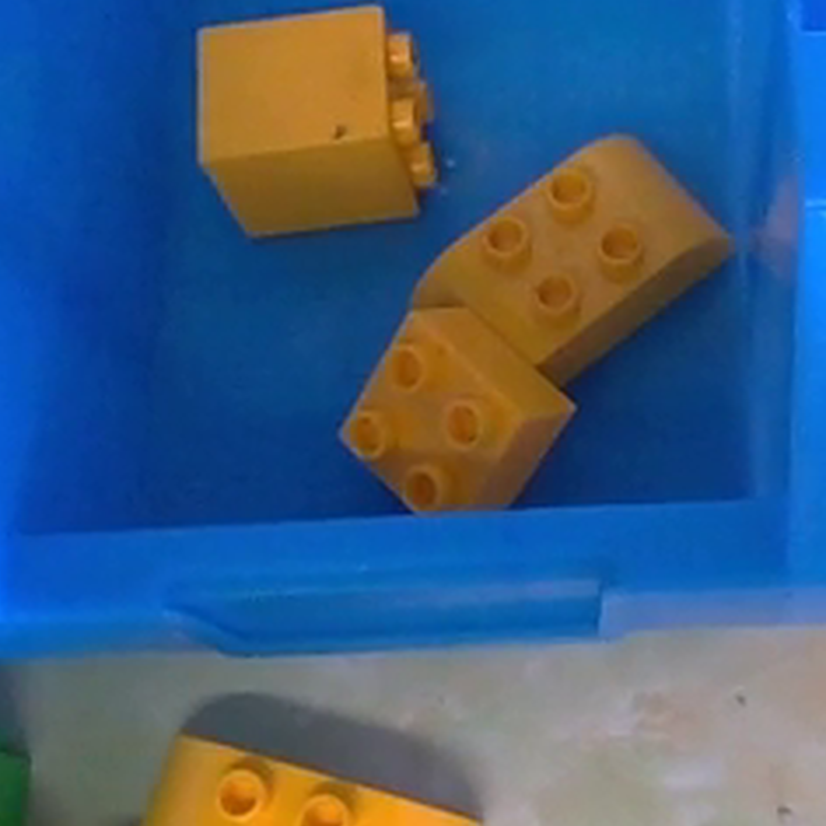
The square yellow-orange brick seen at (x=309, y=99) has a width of 5 centimeters.
